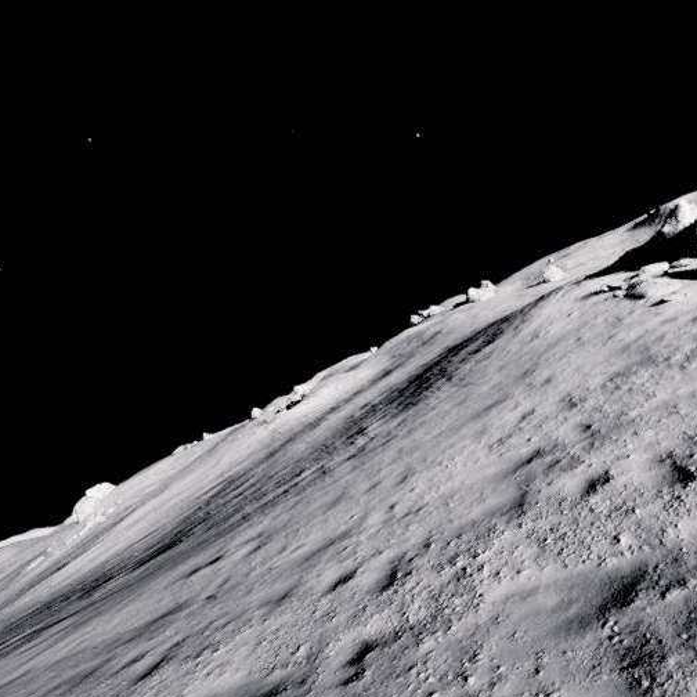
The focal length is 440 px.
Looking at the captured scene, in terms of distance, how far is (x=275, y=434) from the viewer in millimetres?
41215

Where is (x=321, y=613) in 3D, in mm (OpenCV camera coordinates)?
(-372, 3794, 6135)

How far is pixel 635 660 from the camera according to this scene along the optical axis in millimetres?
3126

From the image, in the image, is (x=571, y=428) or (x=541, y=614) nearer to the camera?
(x=541, y=614)

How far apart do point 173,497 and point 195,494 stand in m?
5.51

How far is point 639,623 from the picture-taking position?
3.47m

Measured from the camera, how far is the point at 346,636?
5.29 meters

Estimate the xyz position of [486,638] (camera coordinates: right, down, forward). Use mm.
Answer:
(1362, 2866, 4149)

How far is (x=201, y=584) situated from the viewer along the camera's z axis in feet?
33.9

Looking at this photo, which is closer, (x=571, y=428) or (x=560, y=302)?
(x=571, y=428)

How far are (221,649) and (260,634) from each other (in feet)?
2.10

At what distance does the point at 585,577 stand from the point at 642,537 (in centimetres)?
84

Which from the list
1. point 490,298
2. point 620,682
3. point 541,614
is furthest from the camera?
point 490,298

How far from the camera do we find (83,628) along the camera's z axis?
1150 cm

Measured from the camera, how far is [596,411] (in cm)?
858

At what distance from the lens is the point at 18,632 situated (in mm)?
17579

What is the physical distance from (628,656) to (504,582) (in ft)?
5.94

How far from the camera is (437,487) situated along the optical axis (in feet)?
28.8

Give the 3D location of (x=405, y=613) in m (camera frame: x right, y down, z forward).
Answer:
(0.71, 3.25, 5.20)

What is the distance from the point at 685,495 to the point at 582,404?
4.41 m

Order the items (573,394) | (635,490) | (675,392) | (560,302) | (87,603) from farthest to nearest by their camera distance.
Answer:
(560,302) > (87,603) > (573,394) > (675,392) > (635,490)

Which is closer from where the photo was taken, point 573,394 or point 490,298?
point 573,394

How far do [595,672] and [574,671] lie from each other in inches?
6.3
